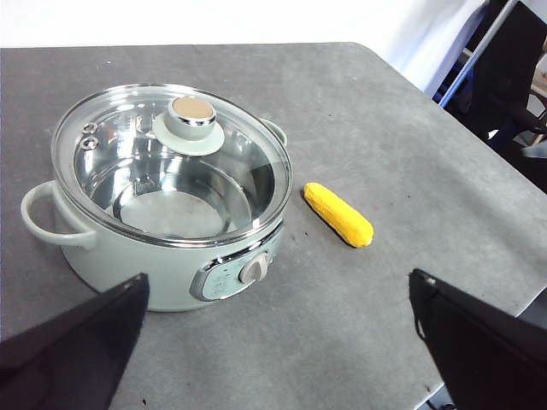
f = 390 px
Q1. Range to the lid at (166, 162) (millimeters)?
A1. 491 millimeters

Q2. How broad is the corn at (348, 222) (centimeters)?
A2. 4.1 centimeters

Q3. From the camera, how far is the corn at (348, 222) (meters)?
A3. 0.570 meters

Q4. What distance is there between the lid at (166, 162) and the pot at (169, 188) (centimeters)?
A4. 4.2 centimeters

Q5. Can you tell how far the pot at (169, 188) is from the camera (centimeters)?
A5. 51.8 centimeters

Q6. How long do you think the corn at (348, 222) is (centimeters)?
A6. 13.6 centimeters

